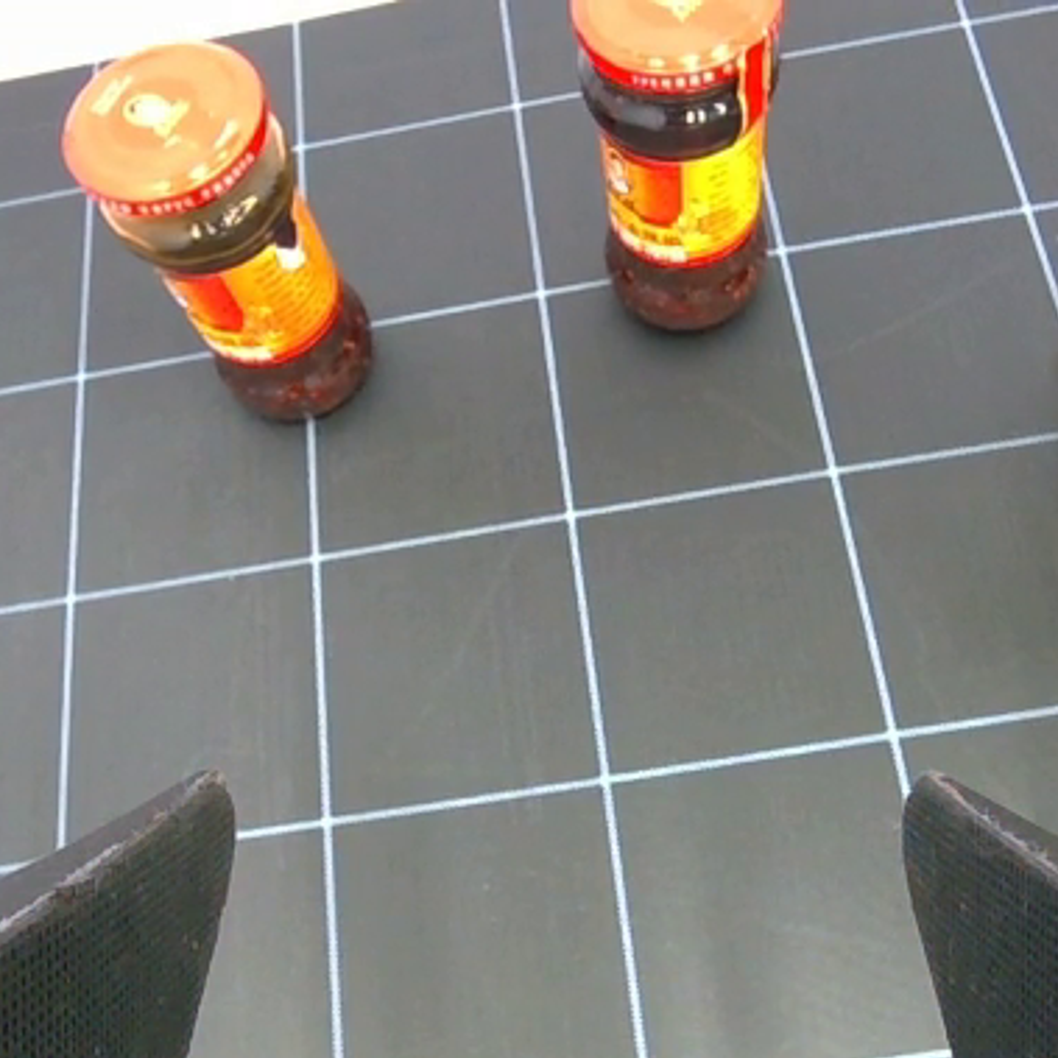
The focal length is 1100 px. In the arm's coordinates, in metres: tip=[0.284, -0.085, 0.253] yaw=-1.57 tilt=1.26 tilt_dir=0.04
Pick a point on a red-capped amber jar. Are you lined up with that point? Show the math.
Red-capped amber jar: at (171, 138)
Going straight down, the gripper lands at: (651, 992)
Error right in the picture ≈ -0.138 m
Error up in the picture ≈ 0.248 m
Picture right, in the arm's axes = (cos(yaw), sin(yaw)) = (cos(-1.57), sin(-1.57)) = (0.001, -1.000)
Picture up, in the arm's axes = (-sin(yaw), cos(yaw)) = (1.000, 0.001)
Move = error right × picture right + error up × picture up = -0.138 × (0.001, -1.000) + 0.248 × (1.000, 0.001) = (0.248, 0.138) m
New position = tip + move = (0.284, -0.085) + (0.248, 0.138) = (0.532, 0.053) m
Length of the move = √(0.248² + 0.138²) = 0.284 m
Lined up (within 0.02 m)? 0.284 ≥ 0.02, so no
